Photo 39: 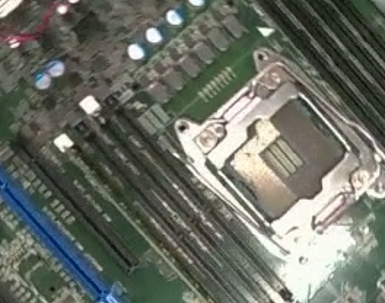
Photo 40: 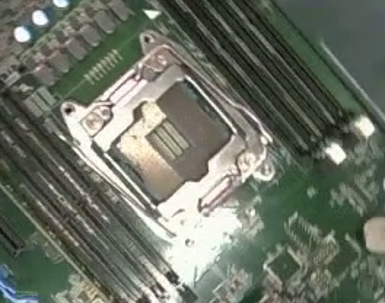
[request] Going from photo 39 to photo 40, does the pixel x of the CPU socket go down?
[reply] yes
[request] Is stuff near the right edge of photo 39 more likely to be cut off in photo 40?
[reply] no
